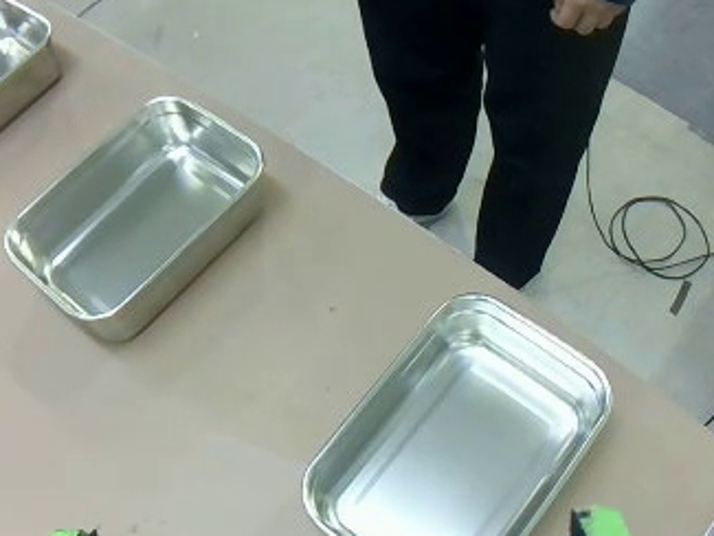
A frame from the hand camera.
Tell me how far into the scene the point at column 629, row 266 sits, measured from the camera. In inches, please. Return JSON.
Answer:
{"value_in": 63.6}
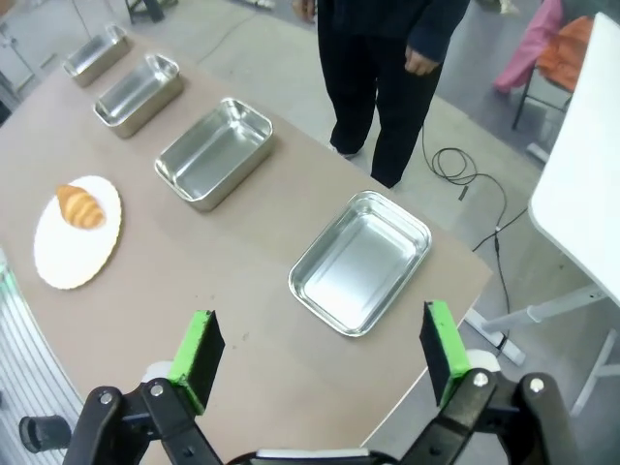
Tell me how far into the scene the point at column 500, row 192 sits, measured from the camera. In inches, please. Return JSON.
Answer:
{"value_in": 59.2}
